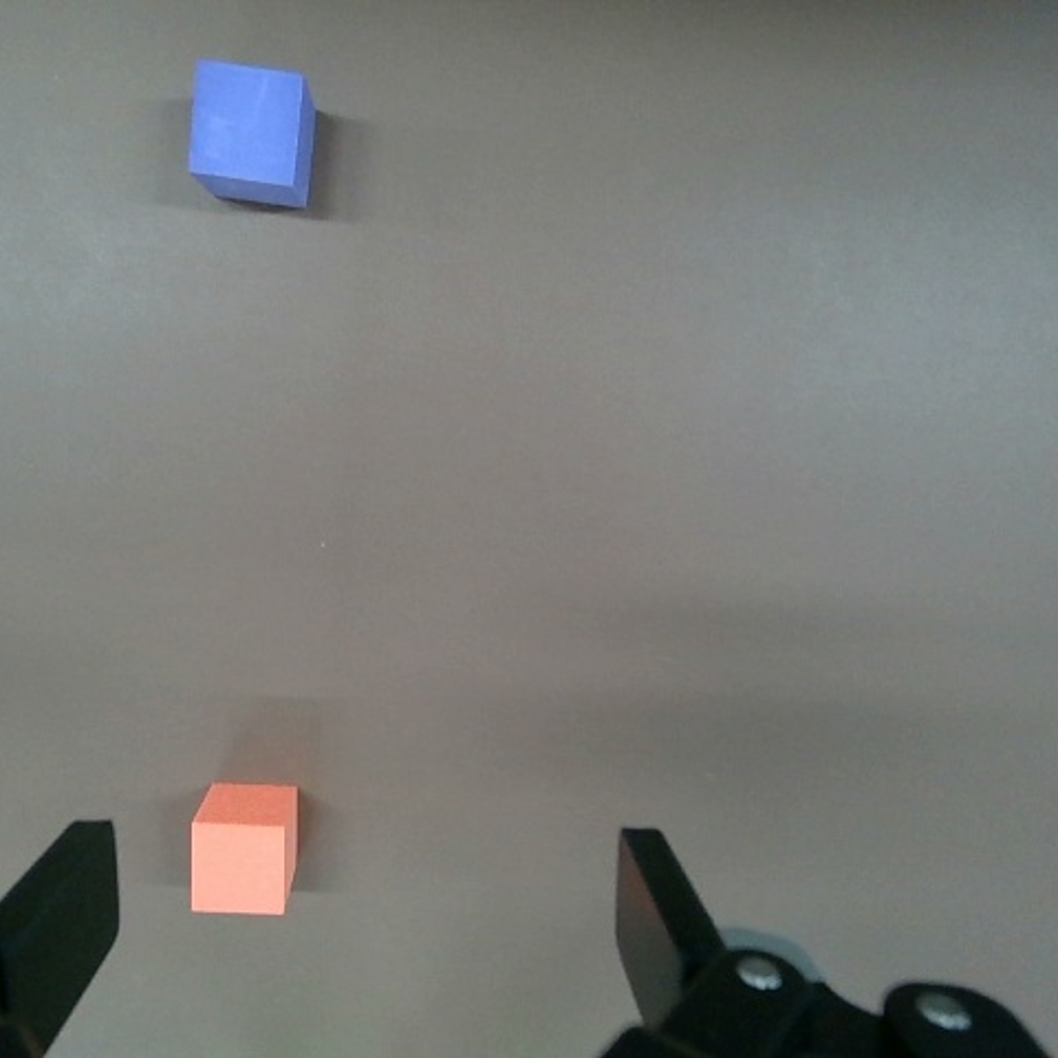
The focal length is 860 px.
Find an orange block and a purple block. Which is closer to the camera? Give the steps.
Orange block: pixel (245, 849), depth ~ 55.0 cm
Purple block: pixel (250, 133), depth ~ 47.4 cm
Comparison: 47.4 < 55.0
Closer to the camera: purple block
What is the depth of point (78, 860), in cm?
13.5
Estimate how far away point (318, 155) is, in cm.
52.9
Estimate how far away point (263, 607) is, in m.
0.58
